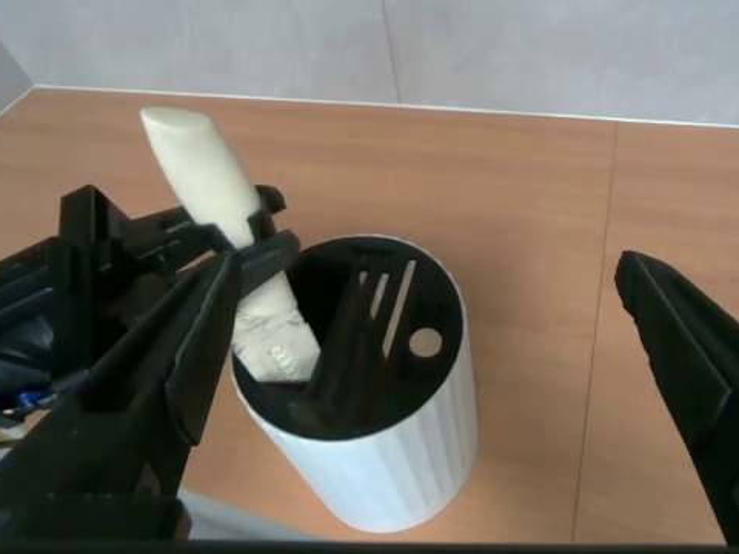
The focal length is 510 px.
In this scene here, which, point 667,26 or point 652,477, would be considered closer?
point 652,477

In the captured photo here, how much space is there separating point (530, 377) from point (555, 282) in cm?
12.2

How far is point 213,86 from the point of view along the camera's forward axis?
86.4 centimetres

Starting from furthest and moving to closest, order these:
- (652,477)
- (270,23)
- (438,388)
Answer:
1. (270,23)
2. (652,477)
3. (438,388)

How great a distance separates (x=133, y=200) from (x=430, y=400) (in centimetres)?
67.3

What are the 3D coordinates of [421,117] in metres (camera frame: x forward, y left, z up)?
(0.736, -0.076, 0.234)

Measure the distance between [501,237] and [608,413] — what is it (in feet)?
0.787

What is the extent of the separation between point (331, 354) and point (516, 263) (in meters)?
0.343

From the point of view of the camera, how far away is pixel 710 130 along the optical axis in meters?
0.598

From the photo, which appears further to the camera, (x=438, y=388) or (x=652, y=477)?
(x=652, y=477)

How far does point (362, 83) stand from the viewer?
743mm

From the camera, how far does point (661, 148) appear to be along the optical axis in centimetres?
60.4

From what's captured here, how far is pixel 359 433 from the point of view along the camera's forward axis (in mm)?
287

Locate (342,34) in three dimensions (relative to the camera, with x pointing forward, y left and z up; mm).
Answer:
(690, 37, 333)

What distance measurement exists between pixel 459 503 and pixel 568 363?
16.9 centimetres

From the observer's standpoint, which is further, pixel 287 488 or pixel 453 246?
pixel 453 246

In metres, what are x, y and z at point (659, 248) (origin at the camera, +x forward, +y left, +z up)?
(0.539, -0.320, 0.031)

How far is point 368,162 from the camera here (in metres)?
0.725

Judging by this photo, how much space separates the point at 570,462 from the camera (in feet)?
1.373

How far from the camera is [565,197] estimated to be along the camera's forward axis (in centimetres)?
61.5

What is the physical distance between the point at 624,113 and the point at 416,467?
53.4 centimetres

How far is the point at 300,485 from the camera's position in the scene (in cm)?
45.5

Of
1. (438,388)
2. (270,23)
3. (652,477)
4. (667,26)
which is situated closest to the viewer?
(438,388)
